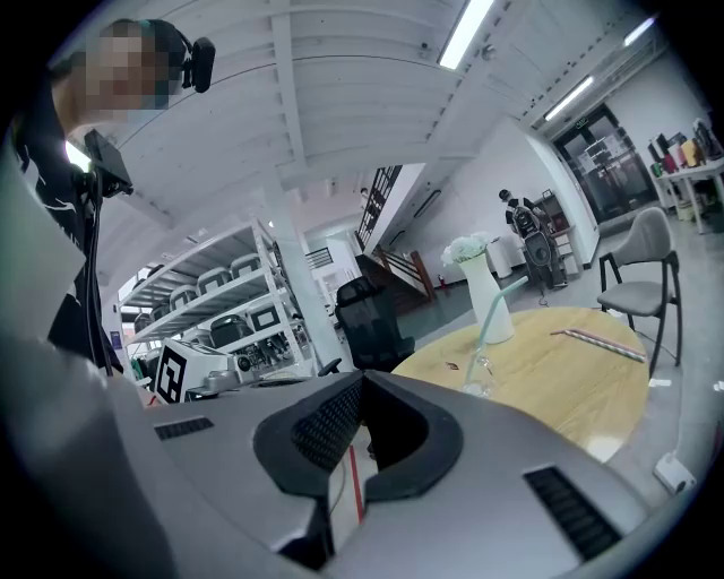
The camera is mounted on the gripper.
Tell me how far into the scene the spot at (264, 277) sits, measured from the camera. A rough figure will do. Answer: 1.3 metres
How far into the scene is the spot at (215, 317), counting from the camera? A rough figure will do. Answer: 1.5 metres
What's the depth of the spot at (462, 242) in this frame? A rough figure will do. Answer: 0.4 metres
Next, the distance between the spot at (264, 277) and the spot at (462, 242). A rough figure will do. Answer: 1.4 metres
Give me the range from the camera to the spot at (220, 303). A rough figure will do. Answer: 1.3 metres
Compare the depth of the spot at (311, 370) and the spot at (502, 225). Which is farther? Answer: the spot at (502, 225)
